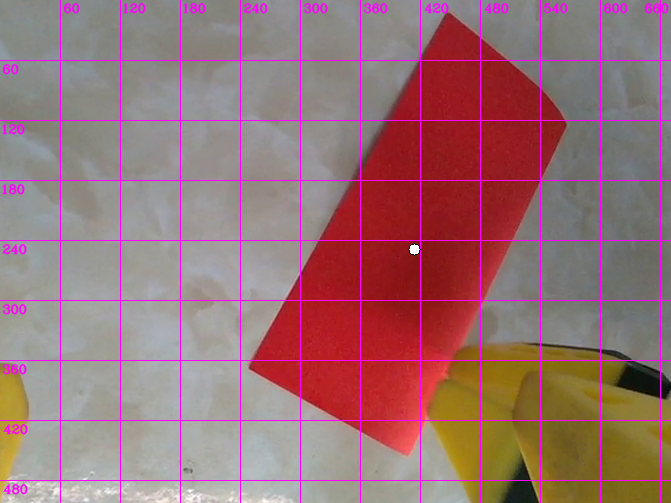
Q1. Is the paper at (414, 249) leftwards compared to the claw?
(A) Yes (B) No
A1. (B) No

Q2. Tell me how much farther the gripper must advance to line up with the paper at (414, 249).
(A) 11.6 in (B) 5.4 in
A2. (B) 5.4 in

